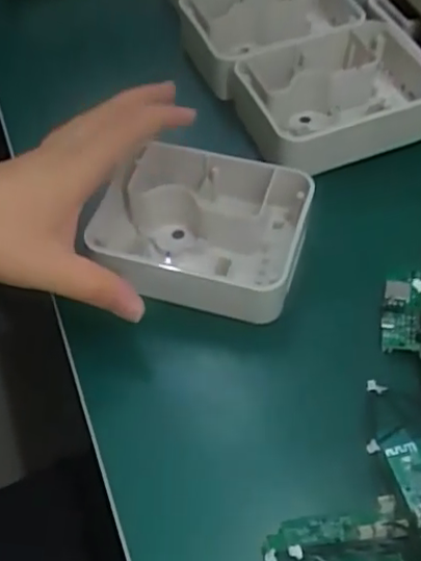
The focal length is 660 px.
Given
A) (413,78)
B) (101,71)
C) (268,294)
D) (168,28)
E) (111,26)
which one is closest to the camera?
(268,294)

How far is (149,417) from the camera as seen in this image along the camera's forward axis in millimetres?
465

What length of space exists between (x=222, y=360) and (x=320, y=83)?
0.210 metres

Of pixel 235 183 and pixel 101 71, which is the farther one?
pixel 101 71

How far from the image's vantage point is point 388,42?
0.499 meters

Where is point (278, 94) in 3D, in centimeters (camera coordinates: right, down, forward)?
(4.7, -13.0, 47.5)

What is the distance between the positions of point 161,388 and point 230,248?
105mm

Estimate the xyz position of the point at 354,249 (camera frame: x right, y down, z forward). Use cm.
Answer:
(9.7, -2.1, 45.0)

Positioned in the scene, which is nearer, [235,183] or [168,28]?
[235,183]

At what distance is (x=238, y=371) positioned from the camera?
429 mm

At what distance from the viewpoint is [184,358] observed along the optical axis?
0.426 meters

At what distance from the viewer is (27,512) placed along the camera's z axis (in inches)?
21.26

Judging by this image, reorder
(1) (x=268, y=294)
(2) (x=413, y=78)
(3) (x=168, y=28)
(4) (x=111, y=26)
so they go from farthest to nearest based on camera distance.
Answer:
(4) (x=111, y=26)
(3) (x=168, y=28)
(2) (x=413, y=78)
(1) (x=268, y=294)

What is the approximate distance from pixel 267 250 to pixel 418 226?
0.104 meters

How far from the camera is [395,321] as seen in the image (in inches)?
15.85

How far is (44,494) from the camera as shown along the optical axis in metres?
0.552

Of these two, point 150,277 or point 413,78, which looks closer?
point 150,277

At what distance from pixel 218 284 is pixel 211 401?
0.338 ft

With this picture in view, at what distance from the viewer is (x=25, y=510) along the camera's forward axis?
541mm

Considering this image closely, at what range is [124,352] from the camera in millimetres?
418

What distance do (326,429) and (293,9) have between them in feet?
1.106

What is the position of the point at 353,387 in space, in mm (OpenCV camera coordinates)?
(93, 70, 429)

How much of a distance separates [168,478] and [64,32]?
52.1cm
